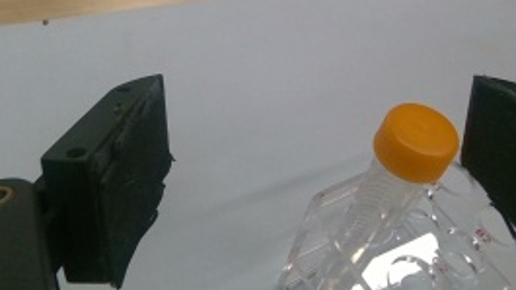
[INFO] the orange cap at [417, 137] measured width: 2.0 cm
